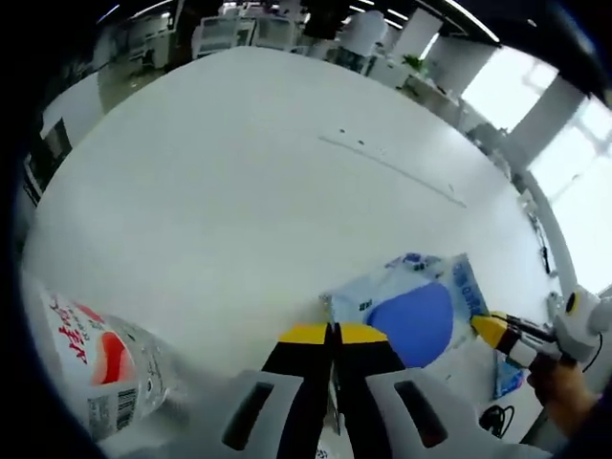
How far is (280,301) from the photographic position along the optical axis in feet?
0.465

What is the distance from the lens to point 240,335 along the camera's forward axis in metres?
0.120

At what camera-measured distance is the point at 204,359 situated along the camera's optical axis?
0.101 metres

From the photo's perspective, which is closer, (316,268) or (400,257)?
(316,268)

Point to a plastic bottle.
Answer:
[100, 368]

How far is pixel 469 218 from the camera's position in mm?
308

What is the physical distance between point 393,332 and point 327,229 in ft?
0.351

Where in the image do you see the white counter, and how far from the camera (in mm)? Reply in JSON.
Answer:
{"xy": [239, 191], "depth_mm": 174}

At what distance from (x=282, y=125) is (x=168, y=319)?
260 mm

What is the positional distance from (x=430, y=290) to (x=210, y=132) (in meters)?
0.307

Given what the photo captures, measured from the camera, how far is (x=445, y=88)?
3.107m

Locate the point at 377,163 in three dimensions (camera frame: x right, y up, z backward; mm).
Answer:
(73, 102, -270)

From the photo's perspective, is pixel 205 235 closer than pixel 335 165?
Yes

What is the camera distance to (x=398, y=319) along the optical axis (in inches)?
5.77

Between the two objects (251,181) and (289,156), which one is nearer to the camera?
(251,181)

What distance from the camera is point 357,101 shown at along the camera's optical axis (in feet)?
1.267

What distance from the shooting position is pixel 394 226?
0.720 ft

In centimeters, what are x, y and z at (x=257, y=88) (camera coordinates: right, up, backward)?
(-12.8, 27.5, -29.0)

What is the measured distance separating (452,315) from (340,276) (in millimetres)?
129
